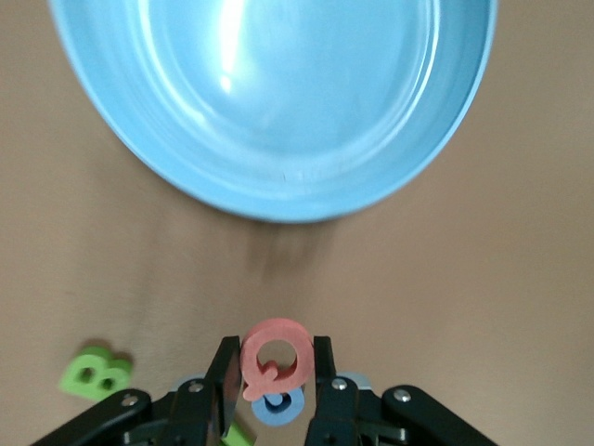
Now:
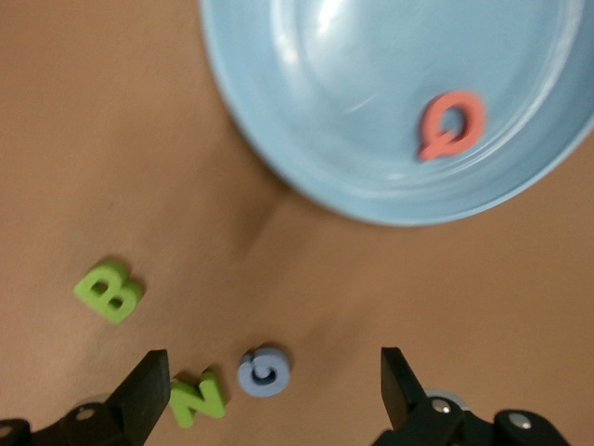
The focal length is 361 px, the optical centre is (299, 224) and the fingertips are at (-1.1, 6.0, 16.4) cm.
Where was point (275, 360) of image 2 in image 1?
[283, 384]
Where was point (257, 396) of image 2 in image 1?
[281, 424]
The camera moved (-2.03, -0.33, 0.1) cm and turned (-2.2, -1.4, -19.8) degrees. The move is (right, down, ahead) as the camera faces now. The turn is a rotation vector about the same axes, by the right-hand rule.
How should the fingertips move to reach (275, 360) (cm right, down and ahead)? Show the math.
Match in image 1: (283, 384)
Lens distortion: small
With the camera's turn undone = (283, 384) rotated by (2.2, 1.4, 19.8) degrees = (242, 355)
Parallax in x = 242 - 275 = -33 px
Pixels from centre = 242 - 299 = -57 px
Depth = (focal length * move right - pixels from centre * move ahead) / parallax = (361 * (-2.03) - (-57) * 0.1) / (-33) = (-732.83 - (-5.7)) / (-33) = -727.13 / (-33) = 22.0 cm
Right of the camera = (x - centre x) * depth / focal length = (275 - 299) * 22.0 / 361 = -1.5 cm
Down from the camera = (y - centre y) * depth / focal length = (360 - 224) * 22.0 / 361 = 8.3 cm
Offset = (right, down, depth) - fingertips = (-1.5, 8.3, 22.0) - (-1.1, 6.0, 16.4) = (-0.4, 2.3, 5.6) cm
Between the fingers? no
